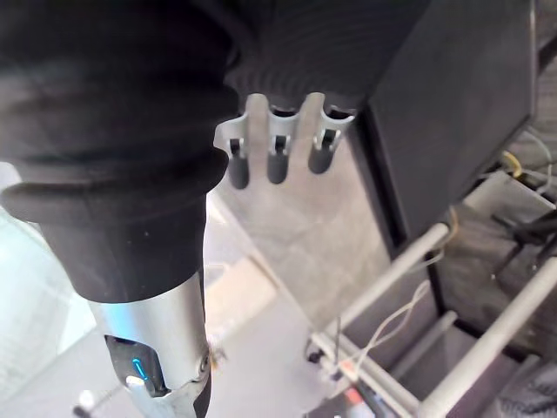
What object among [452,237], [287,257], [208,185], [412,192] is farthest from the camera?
[452,237]

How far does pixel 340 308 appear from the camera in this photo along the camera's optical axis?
1.111 feet

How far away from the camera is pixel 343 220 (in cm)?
28.9

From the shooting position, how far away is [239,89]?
8.1 cm

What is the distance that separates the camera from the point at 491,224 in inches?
35.27

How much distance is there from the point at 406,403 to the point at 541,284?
0.55 meters

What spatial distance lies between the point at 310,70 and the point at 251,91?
0.02m

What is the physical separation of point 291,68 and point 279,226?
18.5 centimetres

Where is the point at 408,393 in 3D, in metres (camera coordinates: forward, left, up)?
(0.774, -0.417, -0.528)

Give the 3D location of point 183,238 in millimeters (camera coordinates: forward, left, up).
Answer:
(65, 21, -5)

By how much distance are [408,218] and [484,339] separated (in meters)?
0.76

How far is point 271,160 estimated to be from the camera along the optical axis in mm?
161

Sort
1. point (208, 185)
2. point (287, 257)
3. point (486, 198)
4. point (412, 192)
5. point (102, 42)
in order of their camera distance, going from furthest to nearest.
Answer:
1. point (486, 198)
2. point (412, 192)
3. point (287, 257)
4. point (208, 185)
5. point (102, 42)

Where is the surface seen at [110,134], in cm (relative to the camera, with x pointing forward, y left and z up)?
(4.6, 2.7, 1.4)

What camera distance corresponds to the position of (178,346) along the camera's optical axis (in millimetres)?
76

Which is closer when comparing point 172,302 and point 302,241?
point 172,302

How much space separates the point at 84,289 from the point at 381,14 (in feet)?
0.33

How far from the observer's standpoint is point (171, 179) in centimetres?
5.6

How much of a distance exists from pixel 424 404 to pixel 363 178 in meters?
0.82

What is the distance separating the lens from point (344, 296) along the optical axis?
33.3cm

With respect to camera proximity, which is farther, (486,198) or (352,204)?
(486,198)

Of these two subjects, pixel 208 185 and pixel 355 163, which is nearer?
pixel 208 185

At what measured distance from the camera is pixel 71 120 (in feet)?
0.14
